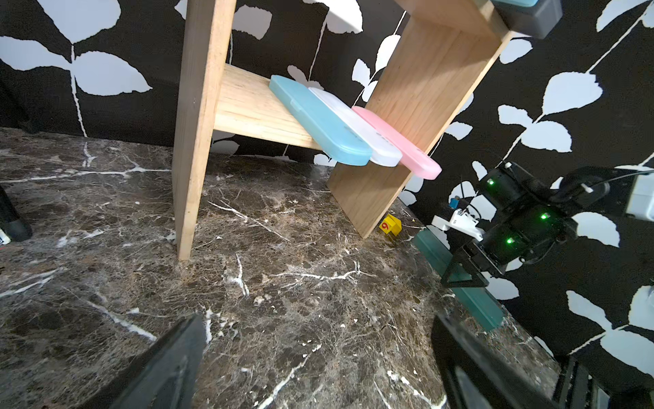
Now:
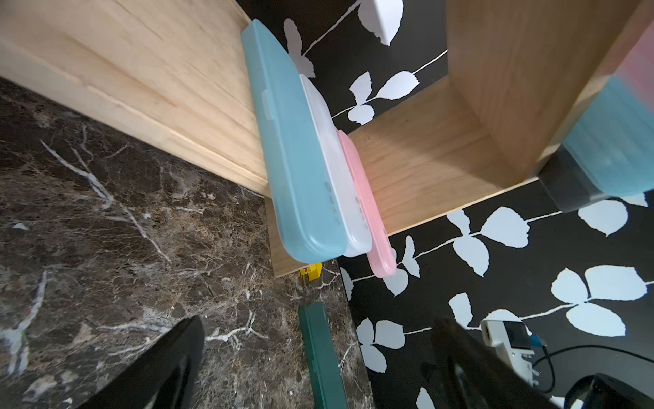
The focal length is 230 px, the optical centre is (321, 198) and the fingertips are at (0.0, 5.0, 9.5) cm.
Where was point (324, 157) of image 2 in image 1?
[341, 118]
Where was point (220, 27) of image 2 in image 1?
[259, 89]
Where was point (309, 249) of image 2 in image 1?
[344, 150]
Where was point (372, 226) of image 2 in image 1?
[401, 146]
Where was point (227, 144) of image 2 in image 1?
[285, 127]
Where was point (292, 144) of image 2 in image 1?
[315, 114]
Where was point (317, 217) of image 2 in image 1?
[343, 138]
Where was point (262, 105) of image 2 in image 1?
[293, 107]
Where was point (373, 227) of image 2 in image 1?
[403, 147]
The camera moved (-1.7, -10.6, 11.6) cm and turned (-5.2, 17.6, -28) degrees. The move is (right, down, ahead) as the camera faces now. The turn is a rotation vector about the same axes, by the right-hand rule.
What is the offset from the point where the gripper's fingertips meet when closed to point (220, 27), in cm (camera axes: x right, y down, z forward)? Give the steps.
In image 1: (259, 89)
Lens distortion: small, but non-square pixels can throw off triangulation
Depth by eye ≈ 18.4 cm
Right of the camera ≈ -8.1 cm
Down from the camera ≈ -12.8 cm
From the fingertips = (right, down, depth) − fingertips = (-8.1, -12.8, 18.4) − (0.0, 5.0, 9.5) = (-8.1, -17.8, 8.9) cm
Between the fingers? no
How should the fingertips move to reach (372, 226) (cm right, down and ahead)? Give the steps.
In image 1: (401, 146)
Lens distortion: small, but non-square pixels can throw off triangulation
Depth by eye ≈ 30.2 cm
Right of the camera ≈ 6.7 cm
Down from the camera ≈ 3.4 cm
From the fingertips = (right, down, depth) − fingertips = (6.7, 3.4, 30.2) − (0.0, 5.0, 9.5) = (6.7, -1.6, 20.7) cm
Between the fingers? no
